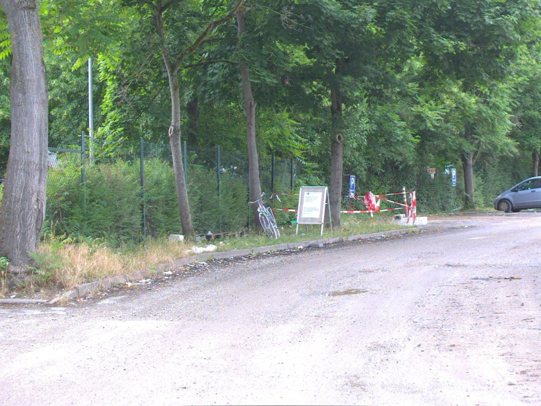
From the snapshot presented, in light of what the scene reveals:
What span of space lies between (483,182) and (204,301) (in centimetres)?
4357

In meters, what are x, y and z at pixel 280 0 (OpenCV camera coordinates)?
(0.20, -4.24, 24.43)

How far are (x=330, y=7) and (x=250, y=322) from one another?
12.3 m

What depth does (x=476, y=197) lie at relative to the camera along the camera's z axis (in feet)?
170

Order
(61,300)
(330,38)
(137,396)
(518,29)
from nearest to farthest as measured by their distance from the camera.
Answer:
(137,396), (61,300), (330,38), (518,29)

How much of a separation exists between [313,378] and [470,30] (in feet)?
63.8

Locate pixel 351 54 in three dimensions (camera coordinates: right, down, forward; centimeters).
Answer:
(190, -345, 2717)

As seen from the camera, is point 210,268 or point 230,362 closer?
point 230,362

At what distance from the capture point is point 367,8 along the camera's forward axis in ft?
80.8

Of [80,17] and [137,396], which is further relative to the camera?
[80,17]

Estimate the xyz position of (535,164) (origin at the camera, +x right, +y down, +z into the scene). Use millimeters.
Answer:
(14538, -2097, 63458)

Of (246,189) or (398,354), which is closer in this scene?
(398,354)

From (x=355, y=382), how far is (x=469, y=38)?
19.7 metres

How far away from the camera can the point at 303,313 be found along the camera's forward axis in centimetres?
1302

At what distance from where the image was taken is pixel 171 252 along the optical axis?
60.9 feet

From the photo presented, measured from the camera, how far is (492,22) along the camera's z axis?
88.6 ft

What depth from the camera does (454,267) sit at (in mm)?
18512

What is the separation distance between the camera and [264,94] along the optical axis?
26494 millimetres

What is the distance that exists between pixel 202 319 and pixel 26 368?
3.34 meters

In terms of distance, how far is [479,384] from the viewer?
28.0 feet

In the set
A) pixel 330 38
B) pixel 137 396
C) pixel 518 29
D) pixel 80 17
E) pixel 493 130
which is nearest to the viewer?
pixel 137 396

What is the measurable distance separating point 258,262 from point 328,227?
28.2ft

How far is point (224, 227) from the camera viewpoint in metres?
25.2
